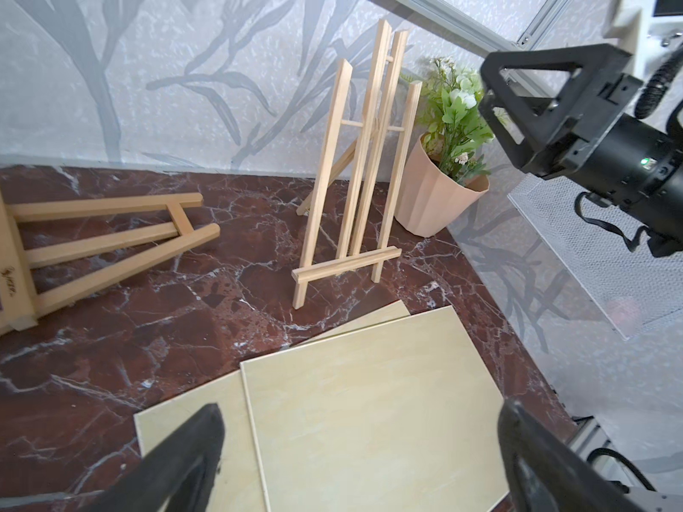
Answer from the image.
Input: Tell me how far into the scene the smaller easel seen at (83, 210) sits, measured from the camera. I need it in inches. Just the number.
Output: 17.1
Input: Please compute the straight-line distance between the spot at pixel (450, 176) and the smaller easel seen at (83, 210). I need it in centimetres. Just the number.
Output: 71.6
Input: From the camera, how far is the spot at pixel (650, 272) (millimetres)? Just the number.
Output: 503
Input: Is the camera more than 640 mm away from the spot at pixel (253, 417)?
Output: No
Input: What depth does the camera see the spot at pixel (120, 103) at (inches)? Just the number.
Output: 19.0
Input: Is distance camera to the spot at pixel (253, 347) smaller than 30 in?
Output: Yes
